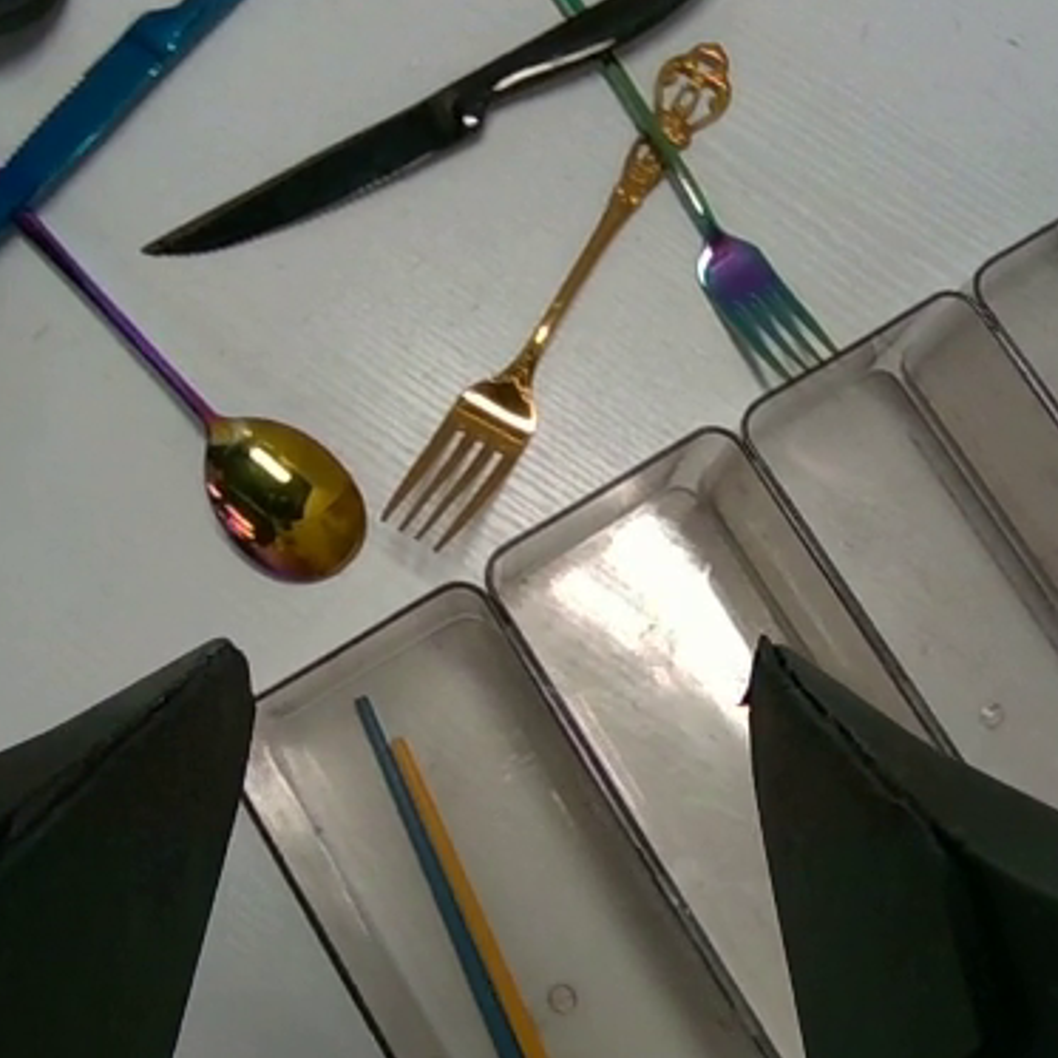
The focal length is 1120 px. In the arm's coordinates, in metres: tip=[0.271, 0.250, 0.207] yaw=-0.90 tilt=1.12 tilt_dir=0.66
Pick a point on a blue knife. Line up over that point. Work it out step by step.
Blue knife: pixel (163, 35)
Where the gripper would land: (508, 745)
Gap right in the image: about -0.120 m
Gap up in the image: about 0.230 m
Image right, in the arm's axes = (cos(yaw), sin(yaw)) = (cos(-0.90), sin(-0.90)) = (0.622, -0.783)
Image up, in the arm's axes = (-sin(yaw), cos(yaw)) = (0.783, 0.622)
Move = gap right * image right + gap up * image up = -0.120 * (0.622, -0.783) + 0.230 * (0.783, 0.622) = (0.105, 0.237) m
Target = tip + move = (0.271, 0.250) + (0.105, 0.237) = (0.376, 0.487) m
Distance to move = sqrt(0.105^2 + 0.237^2) = 0.259 m
Lined up already (within 0.02 m)? 0.259 >= 0.02, so no
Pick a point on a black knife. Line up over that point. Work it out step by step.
Black knife: pixel (446, 117)
Where the gripper would land: (508, 745)
Gap right in the image: about -0.023 m
Gap up in the image: about 0.204 m
Image right, in the arm's axes = (cos(yaw), sin(yaw)) = (cos(-0.90), sin(-0.90)) = (0.622, -0.783)
Image up, in the arm's axes = (-sin(yaw), cos(yaw)) = (0.783, 0.622)
Move = gap right * image right + gap up * image up = -0.023 * (0.622, -0.783) + 0.204 * (0.783, 0.622) = (0.145, 0.145) m
Target = tip + move = (0.271, 0.250) + (0.145, 0.145) = (0.416, 0.395) m
Distance to move = sqrt(0.145^2 + 0.145^2) = 0.205 m
Lined up already (within 0.02 m)? 0.205 >= 0.02, so no
